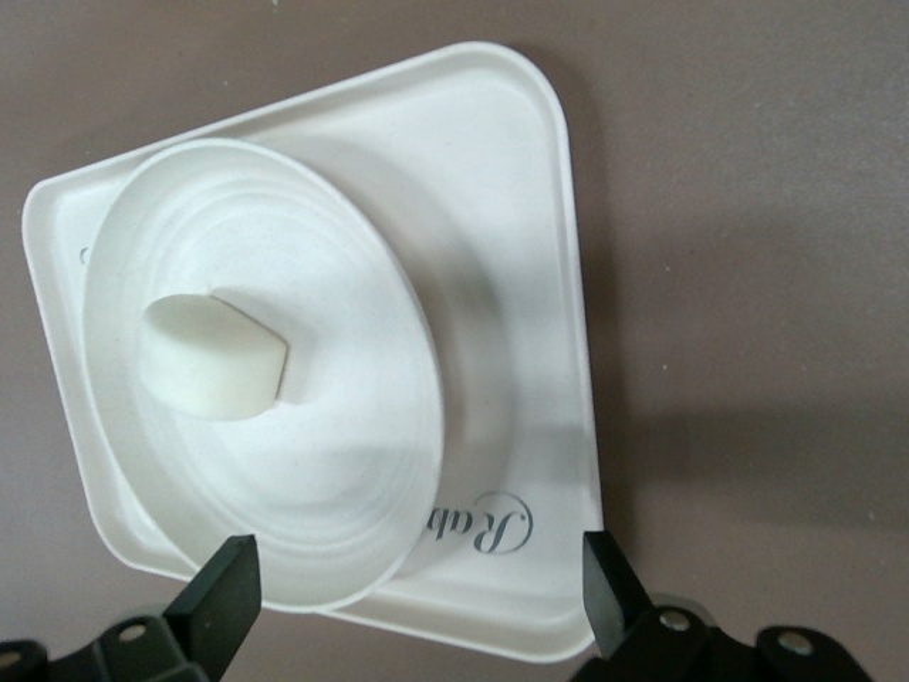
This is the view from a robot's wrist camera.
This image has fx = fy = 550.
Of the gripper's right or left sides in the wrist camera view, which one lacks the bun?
right
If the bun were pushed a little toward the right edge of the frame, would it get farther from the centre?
no
